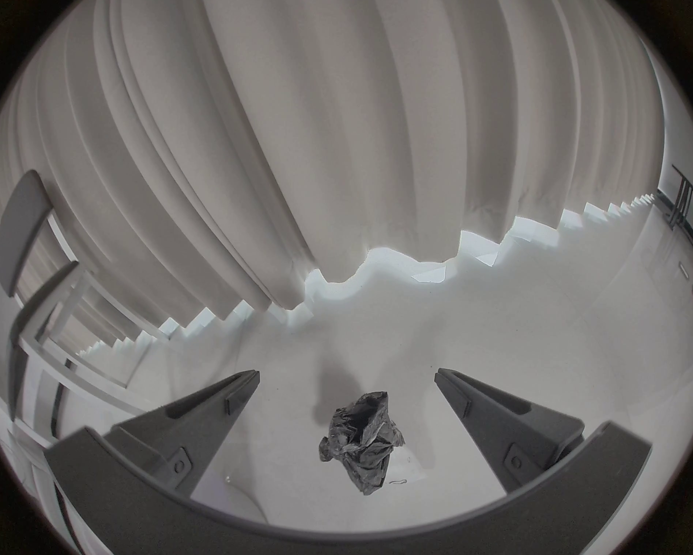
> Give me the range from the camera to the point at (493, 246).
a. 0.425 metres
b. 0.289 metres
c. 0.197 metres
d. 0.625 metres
a
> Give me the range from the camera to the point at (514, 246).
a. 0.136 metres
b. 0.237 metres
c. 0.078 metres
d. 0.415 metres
d
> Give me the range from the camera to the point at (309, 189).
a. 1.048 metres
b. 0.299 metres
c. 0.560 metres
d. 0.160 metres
b
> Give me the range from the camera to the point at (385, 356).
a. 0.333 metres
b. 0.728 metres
a
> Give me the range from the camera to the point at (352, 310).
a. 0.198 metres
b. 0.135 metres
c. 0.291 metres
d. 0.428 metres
d
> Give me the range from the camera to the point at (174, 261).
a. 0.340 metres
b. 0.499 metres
a
